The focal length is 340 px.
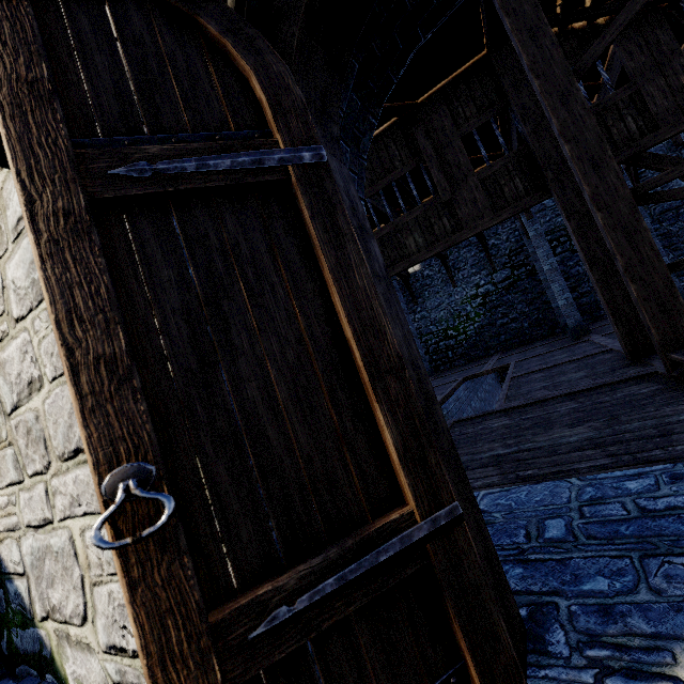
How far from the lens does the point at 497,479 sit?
116 inches

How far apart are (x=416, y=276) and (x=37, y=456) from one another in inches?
727

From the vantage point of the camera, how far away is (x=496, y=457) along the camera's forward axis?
3.44 metres

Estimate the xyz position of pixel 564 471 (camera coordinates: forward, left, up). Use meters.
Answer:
(2.66, -1.73, -1.01)

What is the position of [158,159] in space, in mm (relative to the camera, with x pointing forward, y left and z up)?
(916, 491, 488)

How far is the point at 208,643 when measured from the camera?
712 mm

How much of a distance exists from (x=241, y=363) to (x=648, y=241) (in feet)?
15.6

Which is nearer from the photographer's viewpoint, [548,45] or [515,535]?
[515,535]

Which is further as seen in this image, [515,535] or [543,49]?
[543,49]

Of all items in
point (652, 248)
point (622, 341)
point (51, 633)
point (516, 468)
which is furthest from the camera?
point (622, 341)

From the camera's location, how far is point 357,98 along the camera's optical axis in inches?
105

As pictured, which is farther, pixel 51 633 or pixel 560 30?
pixel 560 30

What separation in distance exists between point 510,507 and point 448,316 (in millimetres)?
16835

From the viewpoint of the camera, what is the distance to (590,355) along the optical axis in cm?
709

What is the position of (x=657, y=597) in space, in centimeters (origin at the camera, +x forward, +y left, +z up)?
(133, -123, -99)

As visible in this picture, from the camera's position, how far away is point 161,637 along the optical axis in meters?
0.69

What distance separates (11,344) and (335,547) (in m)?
2.58

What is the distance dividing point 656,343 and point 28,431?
577 centimetres

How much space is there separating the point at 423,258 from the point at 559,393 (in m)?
3.53

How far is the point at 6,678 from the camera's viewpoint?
2.55 meters

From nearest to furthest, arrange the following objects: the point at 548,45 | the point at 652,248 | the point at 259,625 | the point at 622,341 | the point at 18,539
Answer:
1. the point at 259,625
2. the point at 18,539
3. the point at 652,248
4. the point at 548,45
5. the point at 622,341

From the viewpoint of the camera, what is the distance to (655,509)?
1823 mm

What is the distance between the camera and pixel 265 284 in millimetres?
965
